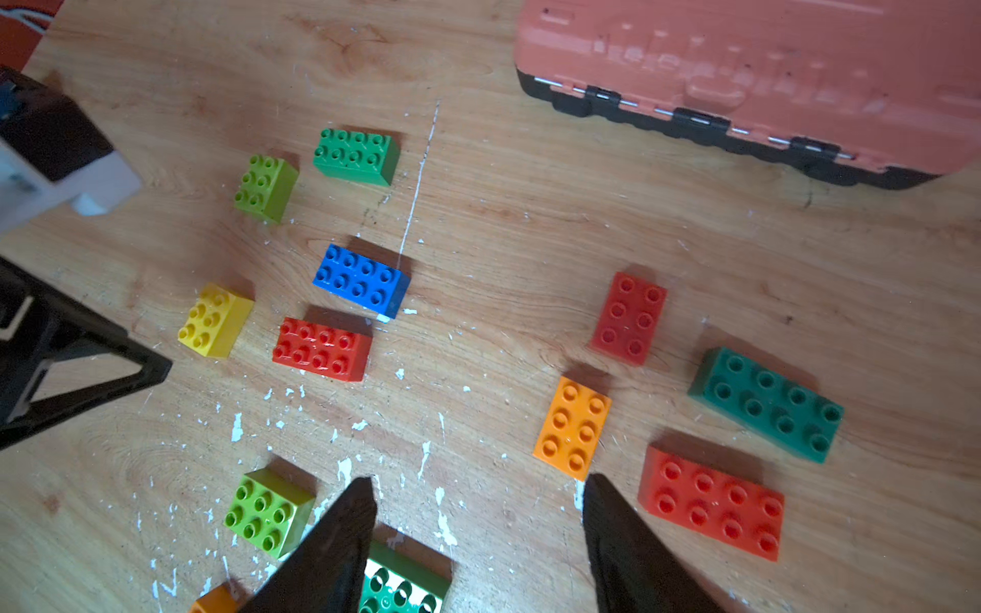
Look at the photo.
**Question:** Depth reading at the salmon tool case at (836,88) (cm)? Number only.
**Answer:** 18.1

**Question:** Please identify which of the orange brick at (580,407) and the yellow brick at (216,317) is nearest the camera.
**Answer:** orange brick

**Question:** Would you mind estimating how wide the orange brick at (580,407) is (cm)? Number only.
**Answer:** 3.1

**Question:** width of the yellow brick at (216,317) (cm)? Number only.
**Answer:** 4.1

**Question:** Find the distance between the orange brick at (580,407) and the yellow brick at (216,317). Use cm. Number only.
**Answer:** 27.8

